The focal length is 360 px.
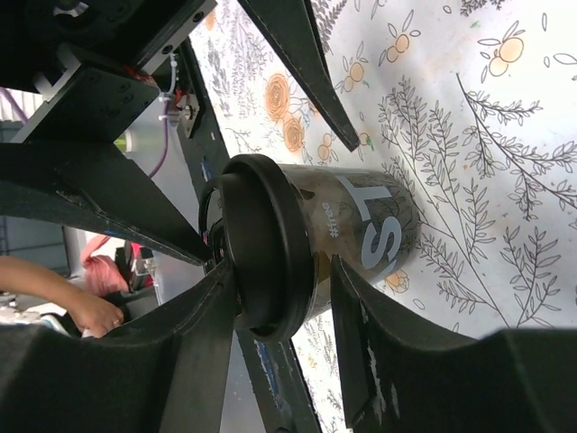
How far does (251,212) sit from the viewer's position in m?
0.141

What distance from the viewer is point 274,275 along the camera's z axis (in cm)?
13.8

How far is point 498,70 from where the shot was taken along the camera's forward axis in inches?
6.18

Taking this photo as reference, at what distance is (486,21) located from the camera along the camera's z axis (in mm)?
159

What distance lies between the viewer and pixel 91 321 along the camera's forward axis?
92.0 centimetres

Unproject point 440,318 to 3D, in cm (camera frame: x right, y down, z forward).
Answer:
(8.5, 5.5, 19.8)

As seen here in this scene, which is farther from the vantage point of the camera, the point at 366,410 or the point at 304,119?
the point at 304,119

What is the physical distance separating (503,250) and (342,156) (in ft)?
0.394

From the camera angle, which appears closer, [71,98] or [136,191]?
[71,98]

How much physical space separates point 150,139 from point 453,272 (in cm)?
66.7

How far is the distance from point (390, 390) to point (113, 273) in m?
1.098

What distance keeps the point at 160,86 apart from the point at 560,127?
477 millimetres

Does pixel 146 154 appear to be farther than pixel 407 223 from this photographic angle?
Yes

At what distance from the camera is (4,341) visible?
34 millimetres

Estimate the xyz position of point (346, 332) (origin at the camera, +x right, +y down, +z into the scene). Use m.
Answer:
(0.019, 0.036, 0.115)

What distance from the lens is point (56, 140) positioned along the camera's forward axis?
0.148m

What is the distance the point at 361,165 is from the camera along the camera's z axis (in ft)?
0.767

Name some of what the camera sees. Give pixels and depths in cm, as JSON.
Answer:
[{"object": "takeout coffee", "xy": [361, 226], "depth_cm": 16.5}]
